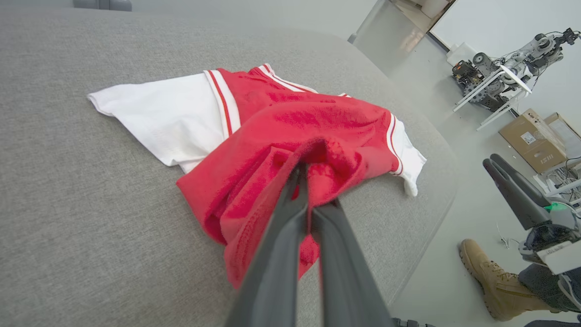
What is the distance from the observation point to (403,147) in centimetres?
38.5

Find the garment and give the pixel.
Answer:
(280,130)

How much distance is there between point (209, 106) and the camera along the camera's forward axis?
0.257 metres

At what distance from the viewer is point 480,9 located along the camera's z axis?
3123 mm

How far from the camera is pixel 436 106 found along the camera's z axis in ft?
7.244

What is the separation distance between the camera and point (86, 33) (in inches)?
10.07

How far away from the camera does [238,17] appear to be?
0.733 metres

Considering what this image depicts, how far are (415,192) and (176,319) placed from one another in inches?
13.26

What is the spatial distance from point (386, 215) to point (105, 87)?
1.113 feet

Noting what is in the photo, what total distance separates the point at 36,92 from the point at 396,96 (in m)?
0.602

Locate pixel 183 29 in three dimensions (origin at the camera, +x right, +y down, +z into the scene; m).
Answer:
(-0.149, -0.188, 0.336)

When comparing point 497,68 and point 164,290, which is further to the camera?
point 497,68

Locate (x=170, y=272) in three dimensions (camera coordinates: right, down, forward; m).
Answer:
(-0.083, 0.076, 0.172)

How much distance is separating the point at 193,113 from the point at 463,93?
3433 mm

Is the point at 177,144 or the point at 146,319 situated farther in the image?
the point at 177,144

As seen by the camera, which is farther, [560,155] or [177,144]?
[560,155]

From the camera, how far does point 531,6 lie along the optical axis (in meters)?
2.673

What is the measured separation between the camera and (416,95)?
7.009 feet
